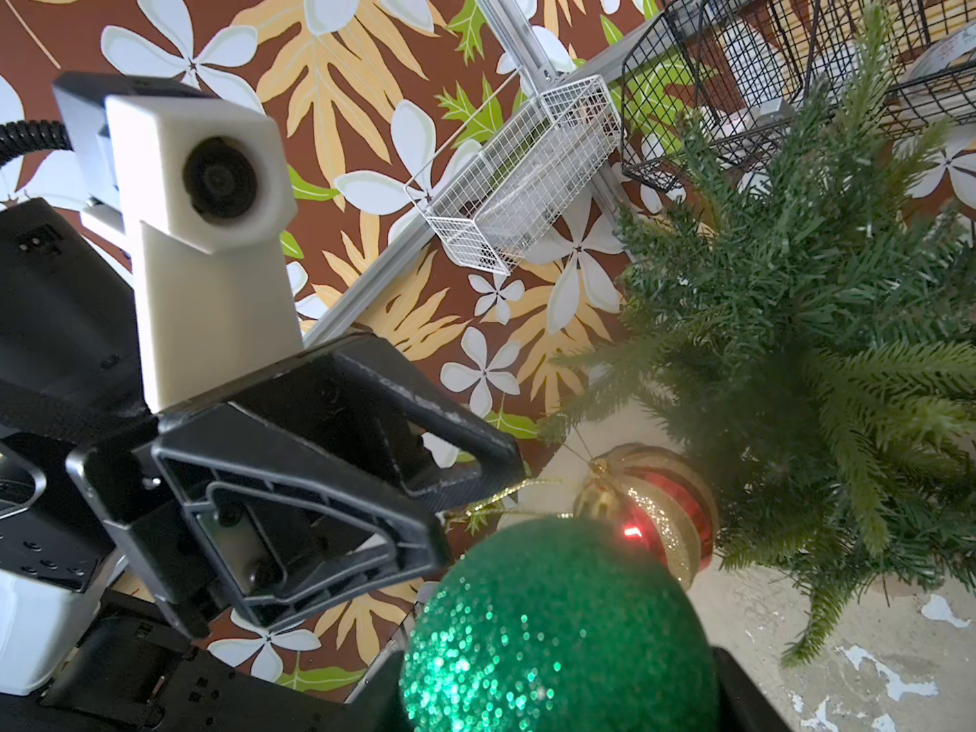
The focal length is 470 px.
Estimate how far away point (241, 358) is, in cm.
15.2
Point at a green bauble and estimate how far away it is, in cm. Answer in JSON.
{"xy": [559, 683], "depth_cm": 6.7}
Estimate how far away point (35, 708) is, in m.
0.323
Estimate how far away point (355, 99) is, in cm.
62.1
